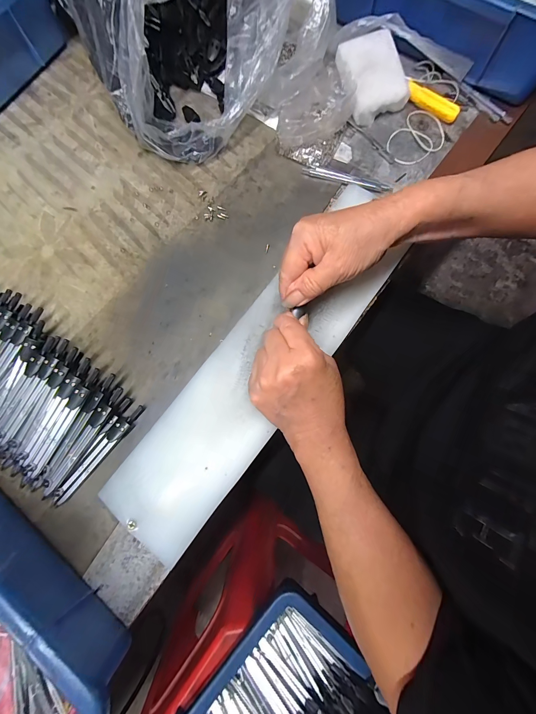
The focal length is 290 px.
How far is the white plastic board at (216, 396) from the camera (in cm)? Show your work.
Opposite edges: (403, 250), (163, 565)
Physical span ≈ 38.4 cm
Apparent span = √((403 − 163)² + (565 − 250)²) = 396 px
Distance = focal length × physical span / apparent span = 290 × 38.4 / 396 = 28.1 cm
